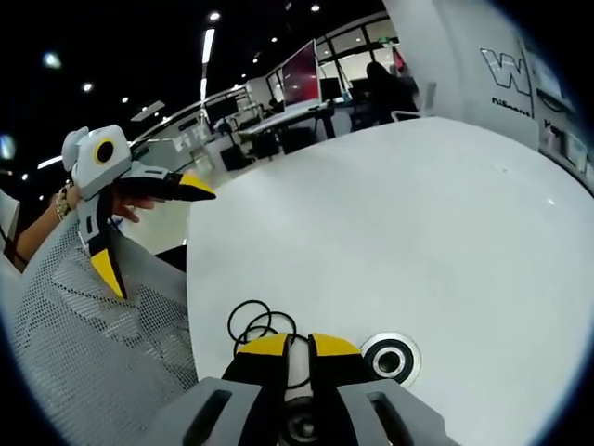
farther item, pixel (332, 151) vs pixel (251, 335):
Pixel (332, 151)
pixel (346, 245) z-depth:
7.8in
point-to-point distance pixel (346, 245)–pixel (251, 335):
5.0in
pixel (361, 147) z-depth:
17.4in
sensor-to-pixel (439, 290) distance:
5.1in
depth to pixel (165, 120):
142.4in
